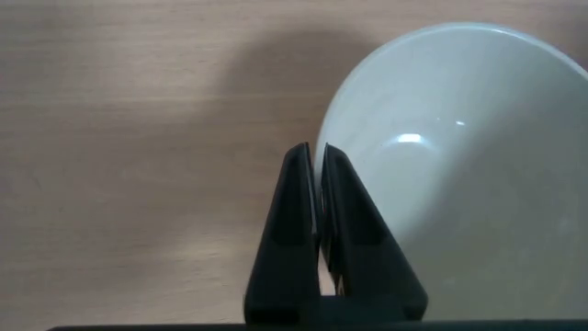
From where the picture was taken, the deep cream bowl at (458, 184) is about 17.1 centimetres away.
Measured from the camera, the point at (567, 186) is 14.4 centimetres away.
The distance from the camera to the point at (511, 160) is 16.0 centimetres.
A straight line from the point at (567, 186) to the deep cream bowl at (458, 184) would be 4.6 centimetres long.
